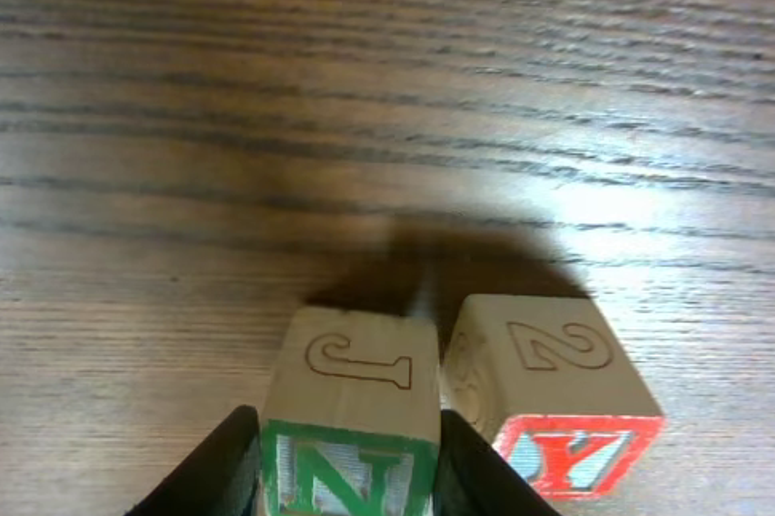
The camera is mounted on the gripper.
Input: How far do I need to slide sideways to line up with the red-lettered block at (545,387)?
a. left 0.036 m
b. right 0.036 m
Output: b
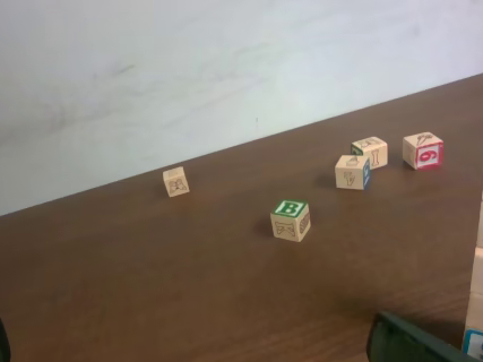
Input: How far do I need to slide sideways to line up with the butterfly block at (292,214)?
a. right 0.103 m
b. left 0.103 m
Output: a
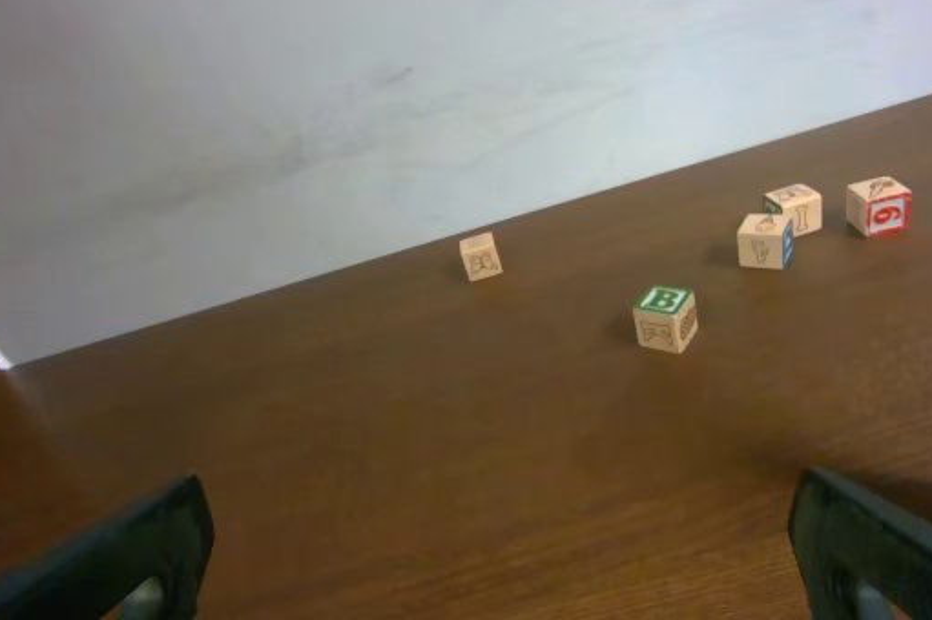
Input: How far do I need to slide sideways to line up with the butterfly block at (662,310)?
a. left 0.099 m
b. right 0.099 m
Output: b
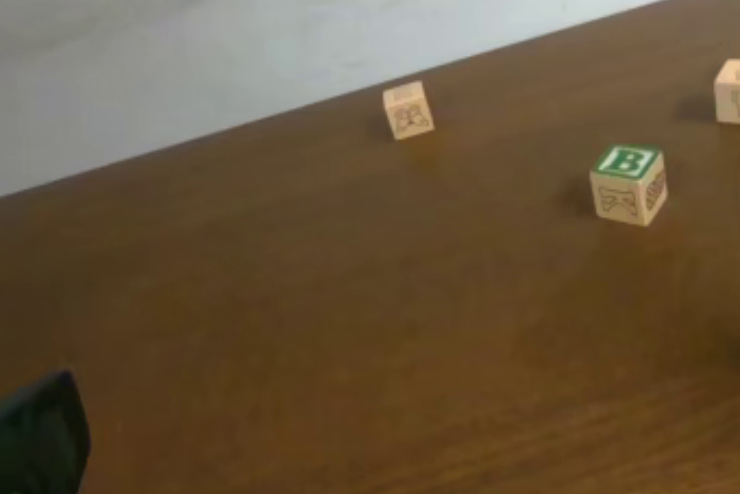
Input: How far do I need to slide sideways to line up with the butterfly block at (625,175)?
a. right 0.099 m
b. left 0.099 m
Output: a
